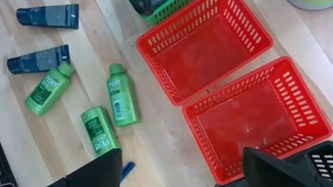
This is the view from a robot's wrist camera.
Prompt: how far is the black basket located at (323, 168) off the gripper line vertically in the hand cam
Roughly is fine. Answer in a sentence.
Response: Move 11 centimetres down.

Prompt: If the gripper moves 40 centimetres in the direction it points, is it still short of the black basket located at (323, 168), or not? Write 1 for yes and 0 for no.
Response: 0

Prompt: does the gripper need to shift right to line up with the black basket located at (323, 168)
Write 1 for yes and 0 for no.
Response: 1

